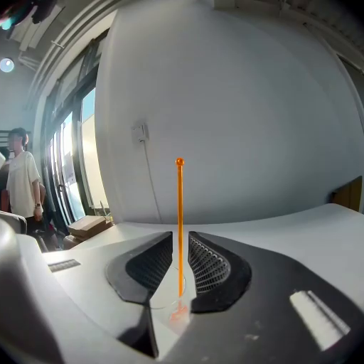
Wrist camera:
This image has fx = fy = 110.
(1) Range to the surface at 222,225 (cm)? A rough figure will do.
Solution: From the lens, the surface at 222,225 is about 42 cm away.
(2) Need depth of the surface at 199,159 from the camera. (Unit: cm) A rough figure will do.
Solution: The surface at 199,159 sits 50 cm from the camera.
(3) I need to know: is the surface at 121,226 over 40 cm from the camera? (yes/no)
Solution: Yes.
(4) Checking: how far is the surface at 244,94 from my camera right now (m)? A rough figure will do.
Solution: Measured from the camera, the surface at 244,94 is 0.39 m away.
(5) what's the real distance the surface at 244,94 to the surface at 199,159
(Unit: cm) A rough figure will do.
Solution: The real-world distance between the surface at 244,94 and the surface at 199,159 is approximately 40 cm.
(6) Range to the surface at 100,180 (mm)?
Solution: The range from the camera to the surface at 100,180 is 1085 mm.
